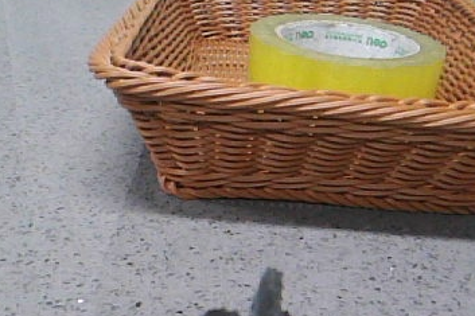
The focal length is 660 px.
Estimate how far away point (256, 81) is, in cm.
37.1
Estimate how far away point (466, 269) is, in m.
0.29
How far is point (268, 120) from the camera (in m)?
0.28
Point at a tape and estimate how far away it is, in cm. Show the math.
Location: (299, 50)
Edges: (249, 46), (443, 63)
Apparent size = √((443 − 249)² + (63 − 46)²) = 195 px
Real size ≈ 10.6 cm
Depth = focal length × real size / apparent size = 660 × 10.6 / 195 = 35.9 cm
